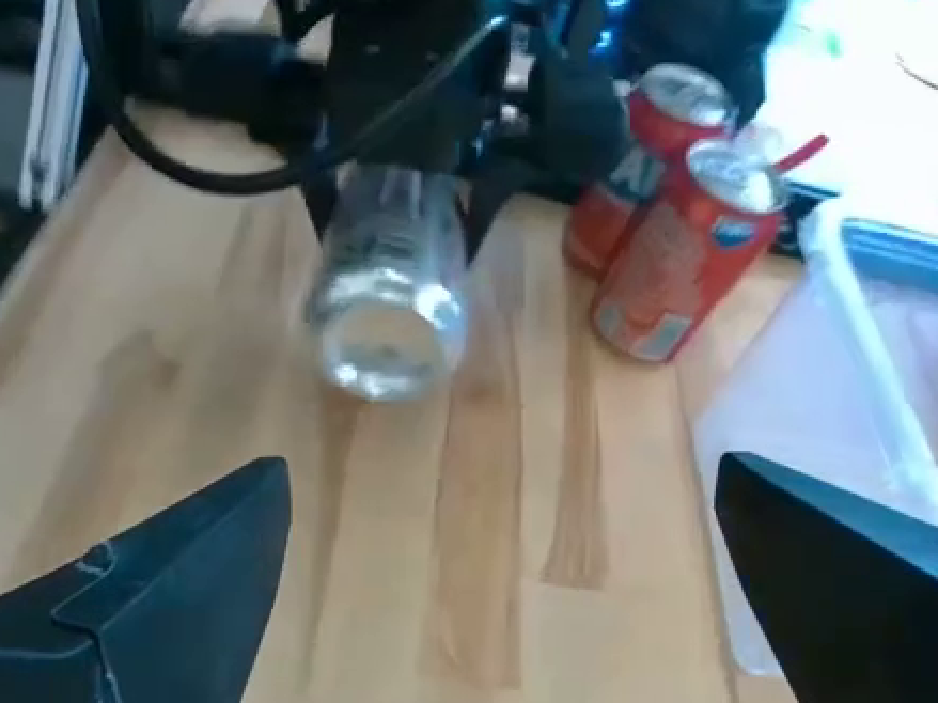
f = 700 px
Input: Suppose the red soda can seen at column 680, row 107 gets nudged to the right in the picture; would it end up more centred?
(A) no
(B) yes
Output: A
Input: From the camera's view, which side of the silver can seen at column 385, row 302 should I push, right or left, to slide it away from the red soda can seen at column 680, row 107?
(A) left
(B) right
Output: B
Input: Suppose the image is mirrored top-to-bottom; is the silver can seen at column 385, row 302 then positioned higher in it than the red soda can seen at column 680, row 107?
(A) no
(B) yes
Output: B
